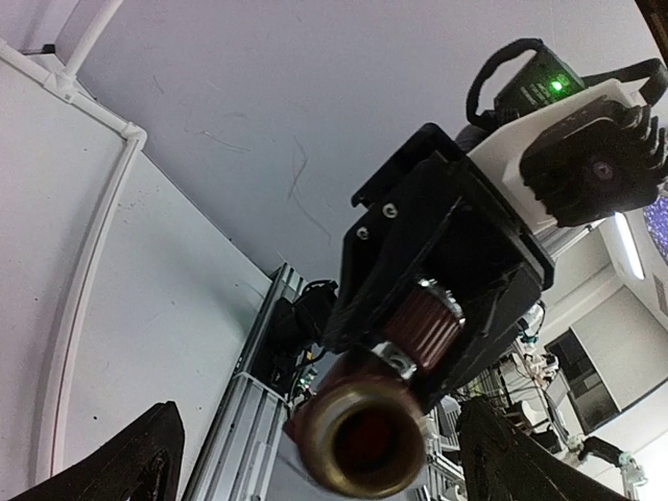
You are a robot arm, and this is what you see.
1. From point (x=452, y=278), how far is point (x=486, y=472)?
A. 253 mm B. 92 mm C. 55 mm D. 152 mm
B. 92 mm
2. Please report the distance between the lens and point (x=452, y=278).
A. 151 mm B. 79 mm
A. 151 mm
3. Let me know the depth of point (x=187, y=64).
A. 577 mm B. 357 mm
A. 577 mm
4. Need depth of point (x=367, y=34) from the camera.
A. 825 mm B. 529 mm
B. 529 mm
5. Determine whether point (x=486, y=472) is positioned farther from the camera than point (x=65, y=257).
A. No B. Yes
A. No
6. How far is it from point (x=367, y=34) over to point (x=125, y=72)?
A. 313 mm B. 481 mm
B. 481 mm
7. Of point (x=125, y=72) and point (x=262, y=412), which is a longer way from the camera?
A. point (x=125, y=72) B. point (x=262, y=412)
A. point (x=125, y=72)
